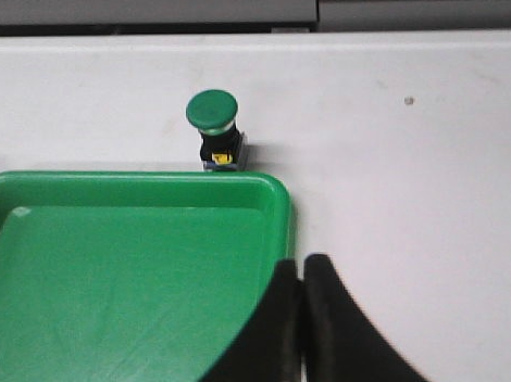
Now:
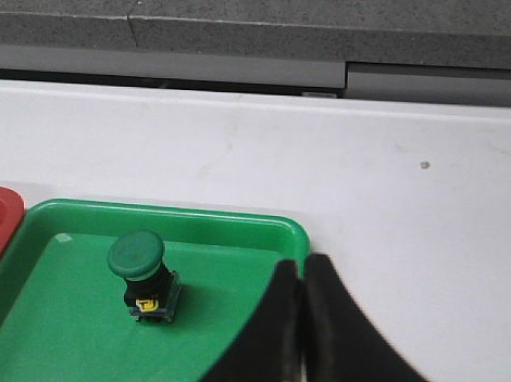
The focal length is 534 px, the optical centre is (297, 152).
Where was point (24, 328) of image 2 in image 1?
out of view
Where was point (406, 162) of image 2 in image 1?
[388, 99]
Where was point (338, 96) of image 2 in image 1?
[311, 30]
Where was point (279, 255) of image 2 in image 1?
[260, 215]
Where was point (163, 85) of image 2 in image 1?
[116, 31]
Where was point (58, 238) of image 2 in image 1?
[15, 212]
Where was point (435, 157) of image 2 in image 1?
[419, 91]
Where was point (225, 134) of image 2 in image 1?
[190, 82]
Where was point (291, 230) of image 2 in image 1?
[270, 187]
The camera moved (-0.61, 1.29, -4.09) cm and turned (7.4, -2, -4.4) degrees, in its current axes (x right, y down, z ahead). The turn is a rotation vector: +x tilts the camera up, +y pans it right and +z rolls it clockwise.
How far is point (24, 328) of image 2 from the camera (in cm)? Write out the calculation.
Match in image 1: out of view, so can't triangulate
Estimated depth ≈ 41.8 cm
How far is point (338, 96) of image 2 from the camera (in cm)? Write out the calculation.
Match in image 1: (311, 30)
Lens distortion: small
Without the rotation = (311, 30) rotated by (-7.4, 2, 4.4) degrees = (336, 103)
Parallax in y = 103 - 96 = 7 px, too small to triangulate
Estimated depth ≈ 61.2 cm
